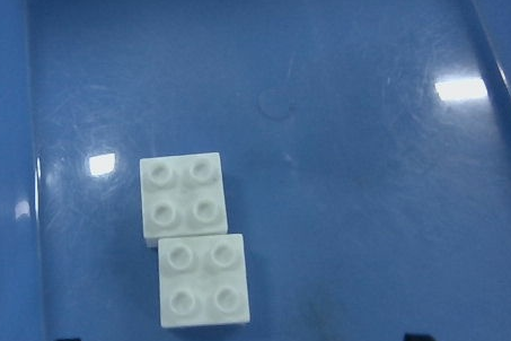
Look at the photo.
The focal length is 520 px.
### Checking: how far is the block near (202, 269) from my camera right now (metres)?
0.190 m, roughly.

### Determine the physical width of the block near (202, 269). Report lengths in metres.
Close to 0.031 m.

